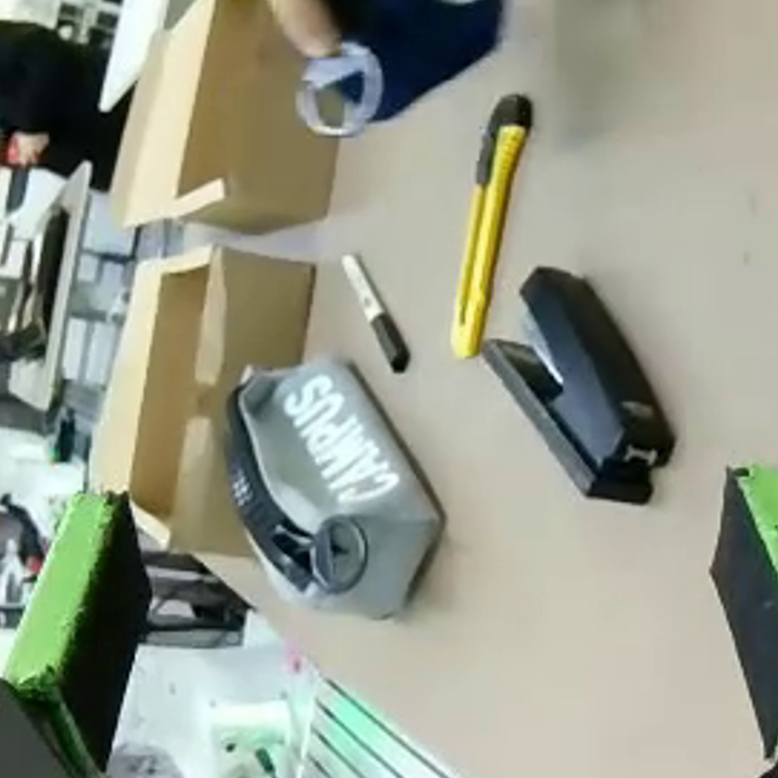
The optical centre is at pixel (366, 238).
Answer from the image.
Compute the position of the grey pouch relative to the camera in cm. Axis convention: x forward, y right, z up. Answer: [56.6, -1.4, -14.6]
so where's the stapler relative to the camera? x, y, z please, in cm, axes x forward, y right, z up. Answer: [43.1, 9.0, -5.9]
